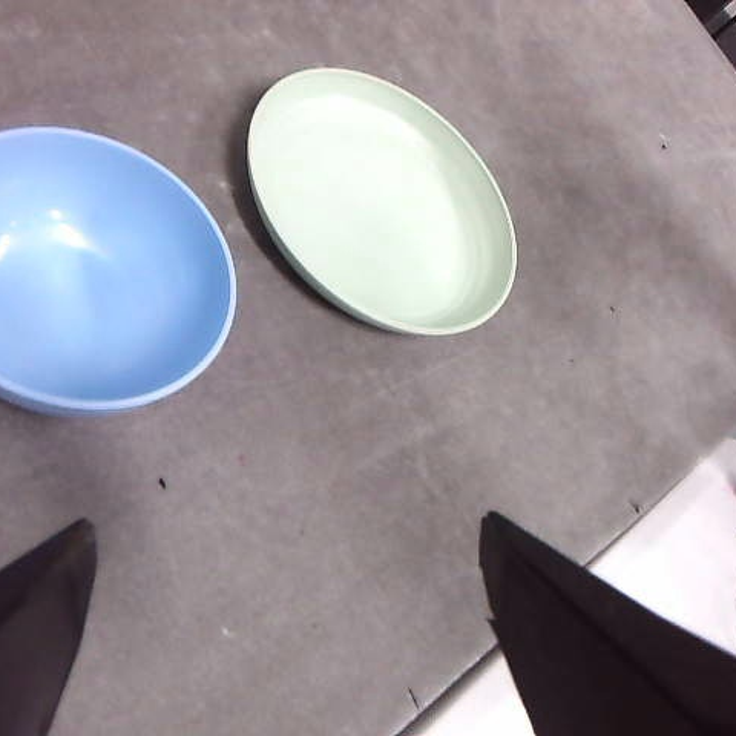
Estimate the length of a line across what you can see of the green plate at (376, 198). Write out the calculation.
Real size ≈ 19.9 cm
Edges: (276, 85), (482, 320)
Size in the image = √((482 − 276)² + (320 − 85)²) = 313 px
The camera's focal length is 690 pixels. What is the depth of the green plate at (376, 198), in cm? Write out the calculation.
Distance from the camera = focal length × real size / size in the image = 690 × 19.9 / 313 = 43.9 cm
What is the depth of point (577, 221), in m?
0.578
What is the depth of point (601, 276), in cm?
56.1
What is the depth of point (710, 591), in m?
0.465
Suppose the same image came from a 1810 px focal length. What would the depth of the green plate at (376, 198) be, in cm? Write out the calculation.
Distance from the camera = focal length × real size / size in the image = 1810 × 19.9 / 313 = 115.1 cm
